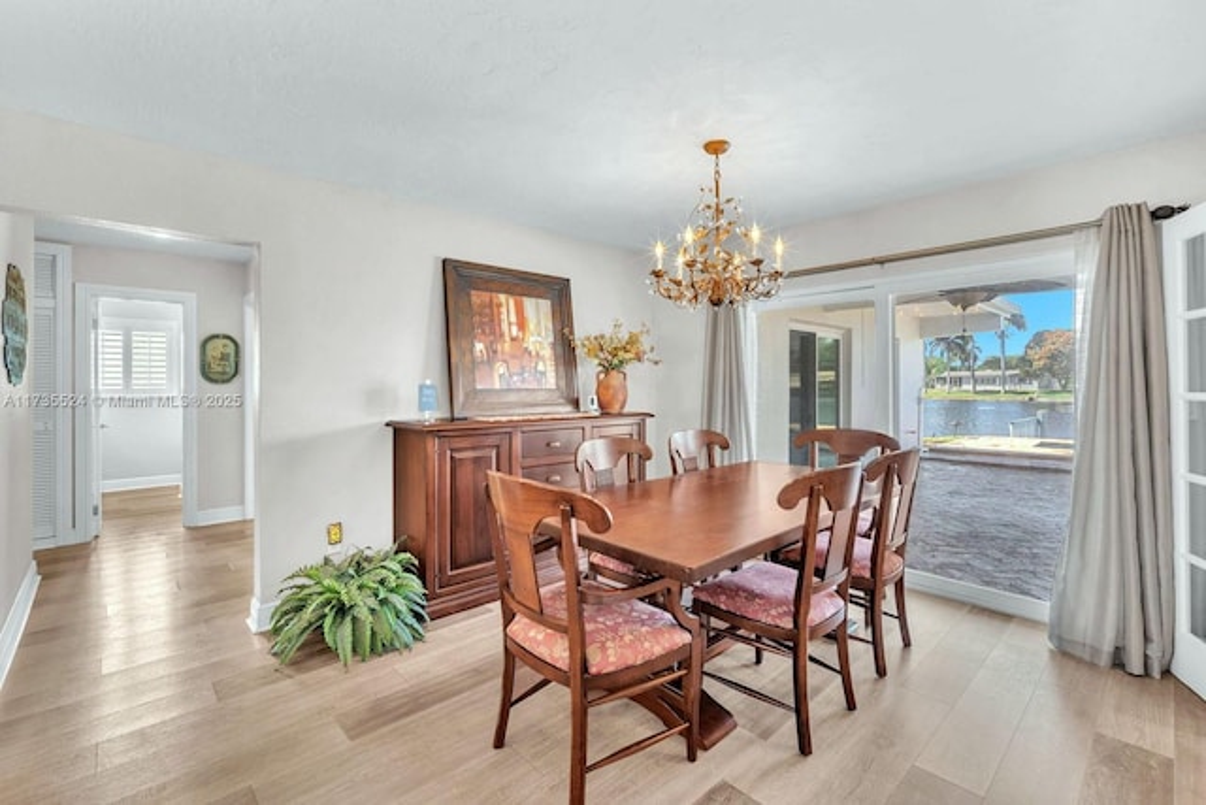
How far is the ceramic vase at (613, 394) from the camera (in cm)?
390.6
